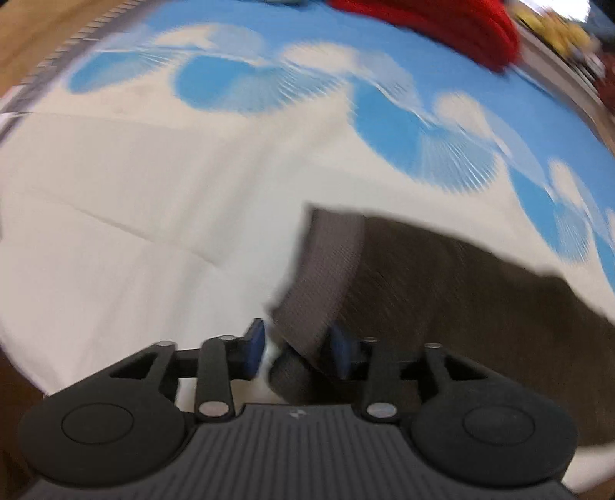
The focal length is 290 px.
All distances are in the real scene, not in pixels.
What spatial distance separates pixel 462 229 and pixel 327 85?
29.2cm

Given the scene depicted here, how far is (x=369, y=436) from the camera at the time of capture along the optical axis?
5.2 centimetres

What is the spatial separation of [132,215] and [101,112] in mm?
232

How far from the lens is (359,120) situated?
363 mm

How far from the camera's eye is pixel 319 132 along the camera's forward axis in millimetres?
343

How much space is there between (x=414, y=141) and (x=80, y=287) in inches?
18.17

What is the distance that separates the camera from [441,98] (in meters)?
0.430

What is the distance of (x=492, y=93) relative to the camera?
493 millimetres

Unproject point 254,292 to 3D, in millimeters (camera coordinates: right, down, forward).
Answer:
(-42, 32, 258)

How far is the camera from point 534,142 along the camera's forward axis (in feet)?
1.467

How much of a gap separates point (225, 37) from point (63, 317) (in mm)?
553

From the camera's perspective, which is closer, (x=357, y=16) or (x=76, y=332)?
(x=76, y=332)

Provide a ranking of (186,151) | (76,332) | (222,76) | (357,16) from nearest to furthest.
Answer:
(76,332)
(186,151)
(222,76)
(357,16)

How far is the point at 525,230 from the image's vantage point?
1.111 ft

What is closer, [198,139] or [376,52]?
[198,139]

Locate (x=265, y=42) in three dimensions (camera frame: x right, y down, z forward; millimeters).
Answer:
(-67, -412, 433)

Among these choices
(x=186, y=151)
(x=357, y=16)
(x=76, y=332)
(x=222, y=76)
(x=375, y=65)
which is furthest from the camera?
(x=357, y=16)

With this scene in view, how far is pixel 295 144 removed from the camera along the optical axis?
33.0 cm

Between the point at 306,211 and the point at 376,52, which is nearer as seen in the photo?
the point at 306,211

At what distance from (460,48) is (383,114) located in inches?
21.14

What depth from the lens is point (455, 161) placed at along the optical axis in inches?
14.35

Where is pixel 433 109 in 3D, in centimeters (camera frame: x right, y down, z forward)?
(22.9, -25.6, 40.8)

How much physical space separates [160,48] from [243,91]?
266mm
